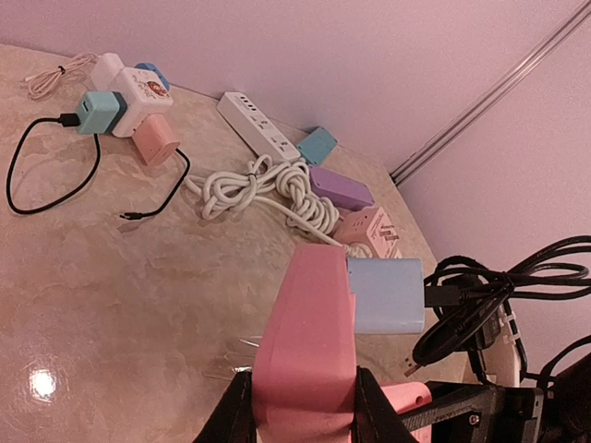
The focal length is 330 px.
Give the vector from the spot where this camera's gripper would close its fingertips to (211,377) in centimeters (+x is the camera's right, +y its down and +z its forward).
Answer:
(-7.4, 8.3, 15.9)

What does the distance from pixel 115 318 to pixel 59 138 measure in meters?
0.205

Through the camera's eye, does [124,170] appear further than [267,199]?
No

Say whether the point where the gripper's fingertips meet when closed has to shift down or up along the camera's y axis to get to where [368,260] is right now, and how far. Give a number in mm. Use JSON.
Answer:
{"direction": "up", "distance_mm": 30}

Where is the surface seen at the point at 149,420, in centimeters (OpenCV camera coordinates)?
(-11.1, 14.9, 19.7)

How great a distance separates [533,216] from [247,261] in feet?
2.137

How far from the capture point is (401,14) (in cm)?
46.4

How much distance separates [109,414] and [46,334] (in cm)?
7.5

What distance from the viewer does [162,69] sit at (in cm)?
43.4

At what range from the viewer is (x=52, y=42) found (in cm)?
31.6

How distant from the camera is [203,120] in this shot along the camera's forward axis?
458 mm

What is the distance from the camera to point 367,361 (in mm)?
381

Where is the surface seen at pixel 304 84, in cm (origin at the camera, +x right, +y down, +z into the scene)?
(1.4, -24.7, 55.0)

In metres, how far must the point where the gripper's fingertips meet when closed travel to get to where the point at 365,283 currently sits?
0.082

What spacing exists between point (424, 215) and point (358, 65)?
0.464 meters

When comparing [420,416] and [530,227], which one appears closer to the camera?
[420,416]

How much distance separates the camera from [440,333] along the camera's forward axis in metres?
0.172

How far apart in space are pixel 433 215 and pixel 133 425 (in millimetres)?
815

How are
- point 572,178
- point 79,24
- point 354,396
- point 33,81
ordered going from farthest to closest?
point 572,178 → point 79,24 → point 33,81 → point 354,396

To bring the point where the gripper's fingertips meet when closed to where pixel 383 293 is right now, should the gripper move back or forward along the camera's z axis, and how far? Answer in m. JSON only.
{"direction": "forward", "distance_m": 0.069}

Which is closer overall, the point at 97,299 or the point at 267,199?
the point at 97,299

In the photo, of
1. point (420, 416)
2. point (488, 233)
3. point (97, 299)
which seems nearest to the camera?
point (420, 416)

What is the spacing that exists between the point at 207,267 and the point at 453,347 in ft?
0.788

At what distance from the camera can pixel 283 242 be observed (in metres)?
0.417

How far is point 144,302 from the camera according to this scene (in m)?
0.255

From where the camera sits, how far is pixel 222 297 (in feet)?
1.017

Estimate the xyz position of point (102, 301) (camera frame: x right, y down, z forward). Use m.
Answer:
(-0.159, 0.065, 0.229)
